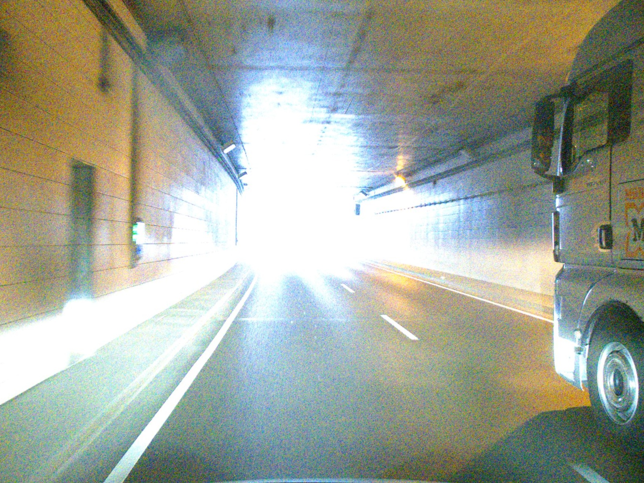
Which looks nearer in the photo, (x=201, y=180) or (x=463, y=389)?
(x=463, y=389)

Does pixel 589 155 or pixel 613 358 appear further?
pixel 589 155

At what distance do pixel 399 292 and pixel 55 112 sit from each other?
13383 millimetres

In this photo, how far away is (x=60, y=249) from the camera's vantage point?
21.0 feet

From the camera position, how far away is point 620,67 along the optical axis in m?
5.04

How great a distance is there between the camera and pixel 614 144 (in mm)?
5089

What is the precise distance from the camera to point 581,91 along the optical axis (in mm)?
5932

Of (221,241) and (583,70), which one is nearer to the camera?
(583,70)

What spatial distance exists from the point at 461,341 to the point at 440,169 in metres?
18.3

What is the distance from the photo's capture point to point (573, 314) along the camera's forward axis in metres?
5.85

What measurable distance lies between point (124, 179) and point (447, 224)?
1903 centimetres

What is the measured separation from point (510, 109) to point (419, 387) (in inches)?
439

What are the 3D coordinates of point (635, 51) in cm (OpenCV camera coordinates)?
(233, -135, 490)

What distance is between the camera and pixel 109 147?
26.9 feet

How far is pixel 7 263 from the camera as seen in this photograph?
525 centimetres

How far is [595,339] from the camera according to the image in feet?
18.0

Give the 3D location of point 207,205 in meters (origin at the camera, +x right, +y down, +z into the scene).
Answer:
(-3.31, -0.97, 18.62)

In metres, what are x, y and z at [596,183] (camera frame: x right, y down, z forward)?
(2.26, -0.46, 5.43)

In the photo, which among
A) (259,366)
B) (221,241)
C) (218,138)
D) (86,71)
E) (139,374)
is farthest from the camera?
(221,241)

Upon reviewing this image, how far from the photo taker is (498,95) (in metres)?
14.9

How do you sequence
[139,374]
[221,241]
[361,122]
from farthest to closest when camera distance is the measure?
1. [221,241]
2. [361,122]
3. [139,374]

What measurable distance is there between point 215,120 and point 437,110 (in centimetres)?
626

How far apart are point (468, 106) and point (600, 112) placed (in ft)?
35.3
